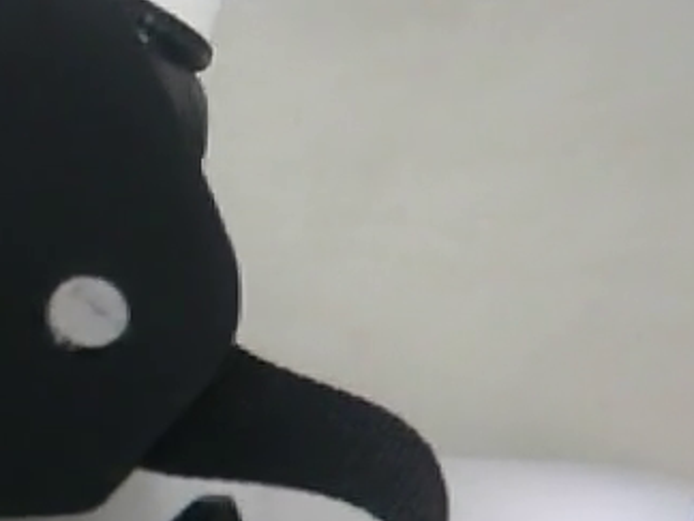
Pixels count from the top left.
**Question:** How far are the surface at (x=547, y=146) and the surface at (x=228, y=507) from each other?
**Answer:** 441 millimeters

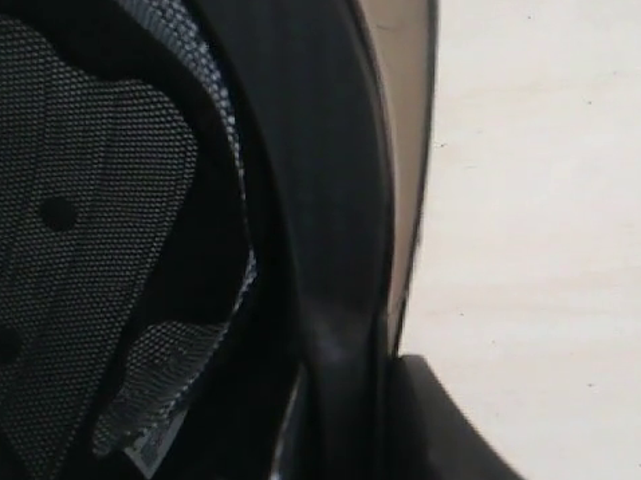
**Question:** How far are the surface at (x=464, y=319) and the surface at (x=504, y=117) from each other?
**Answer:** 81 millimeters

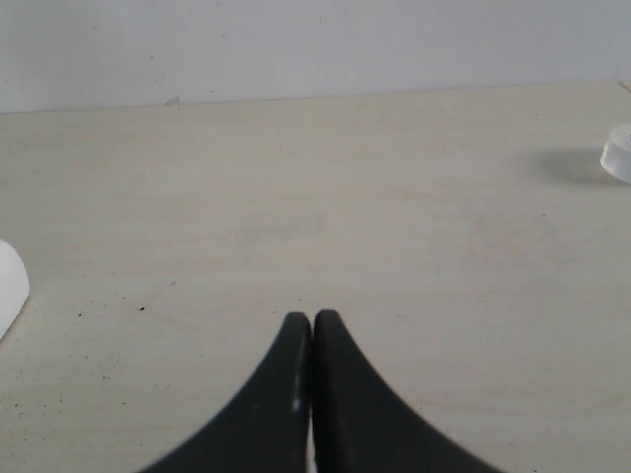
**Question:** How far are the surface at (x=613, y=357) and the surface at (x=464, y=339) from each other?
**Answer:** 87 millimeters

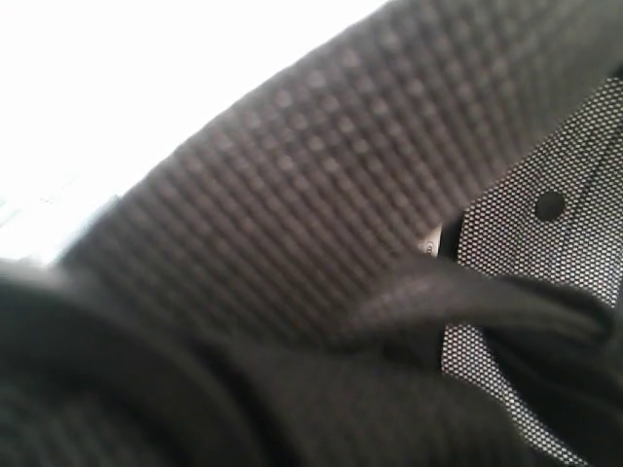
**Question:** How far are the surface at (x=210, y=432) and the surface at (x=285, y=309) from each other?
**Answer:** 19 millimeters

